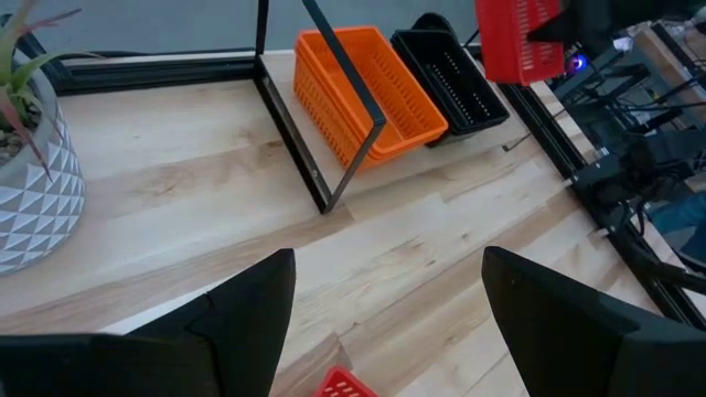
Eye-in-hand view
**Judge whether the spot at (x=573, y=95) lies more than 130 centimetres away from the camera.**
Yes.

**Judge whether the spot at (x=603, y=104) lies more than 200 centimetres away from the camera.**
Yes.

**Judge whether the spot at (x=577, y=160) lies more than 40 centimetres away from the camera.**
Yes.

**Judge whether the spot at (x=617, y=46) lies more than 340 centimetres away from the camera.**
No.

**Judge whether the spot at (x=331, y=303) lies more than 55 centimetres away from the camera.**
No.

